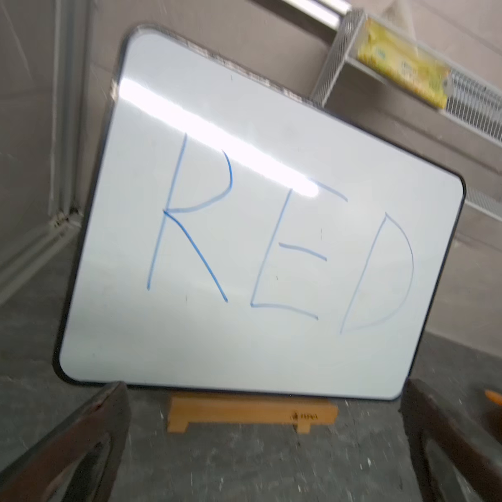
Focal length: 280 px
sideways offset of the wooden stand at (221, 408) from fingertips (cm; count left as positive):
4
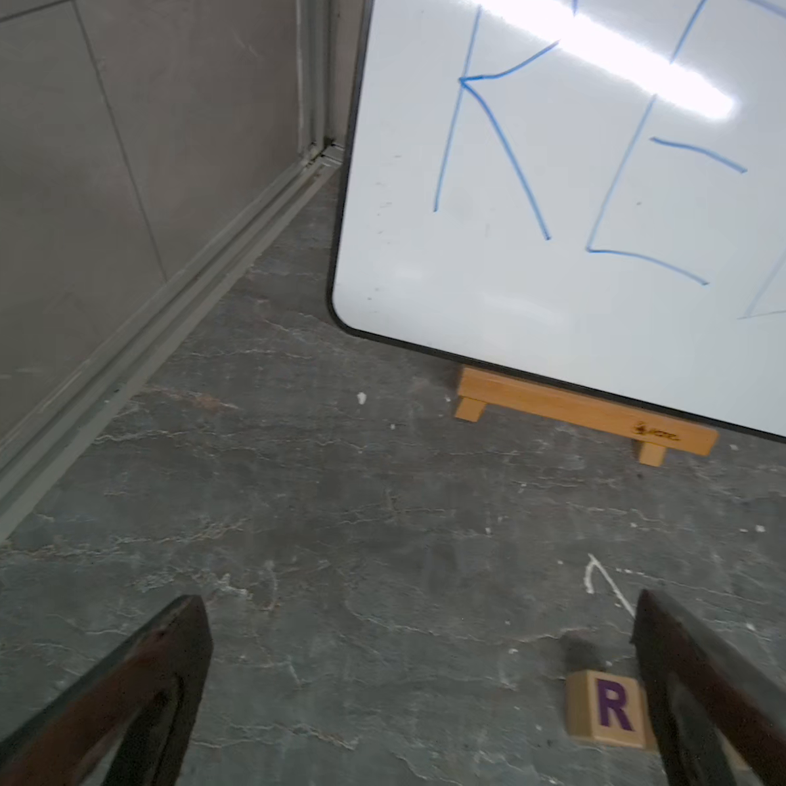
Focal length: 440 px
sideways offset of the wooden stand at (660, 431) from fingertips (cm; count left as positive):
-17
